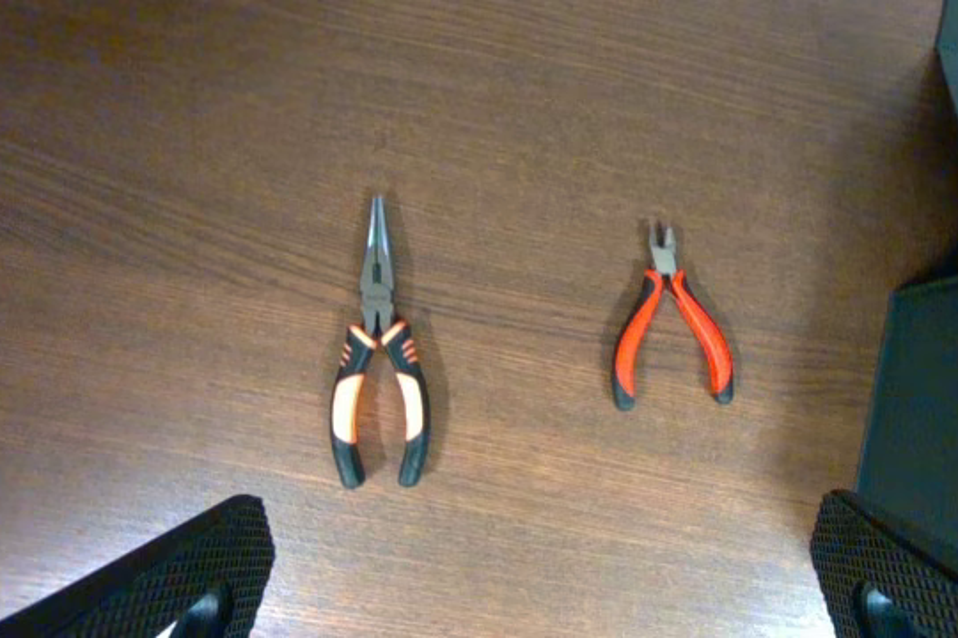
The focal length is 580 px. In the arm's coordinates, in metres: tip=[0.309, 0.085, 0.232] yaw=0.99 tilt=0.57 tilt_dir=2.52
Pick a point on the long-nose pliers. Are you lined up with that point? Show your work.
Long-nose pliers: pixel (385, 330)
Spot straight below the gripper: (531, 424)
Gap right in the image ≈ -0.083 m
Gap up in the image ≈ 0.052 m
Image right, in the arm's axes = (cos(yaw), sin(yaw)) = (cos(0.99), sin(0.99)) = (0.549, 0.836)
Image up, in the arm's axes = (-sin(yaw), cos(yaw)) = (-0.836, 0.549)
Move = gap right · image right + gap up · image up = -0.083 · (0.549, 0.836) + 0.052 · (-0.836, 0.549) = (-0.089, -0.041) m
Target = tip + move = (0.309, 0.085) + (-0.089, -0.041) = (0.220, 0.044) m
Distance to move = √((-0.089)² + (-0.041)²) = 0.098 m
Lined up (within 0.02 m)? 0.098 ≥ 0.02, so no
